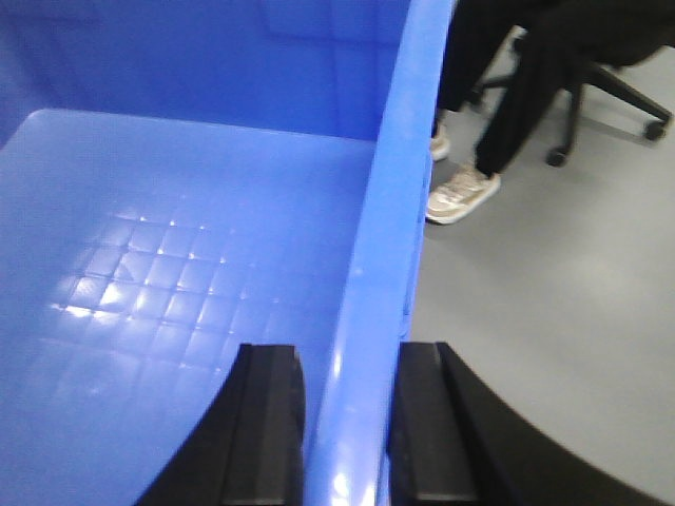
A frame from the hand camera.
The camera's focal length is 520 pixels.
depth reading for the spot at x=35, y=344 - 0.292 m
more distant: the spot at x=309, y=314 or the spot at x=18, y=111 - The spot at x=18, y=111
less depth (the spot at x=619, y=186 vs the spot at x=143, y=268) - The spot at x=143, y=268
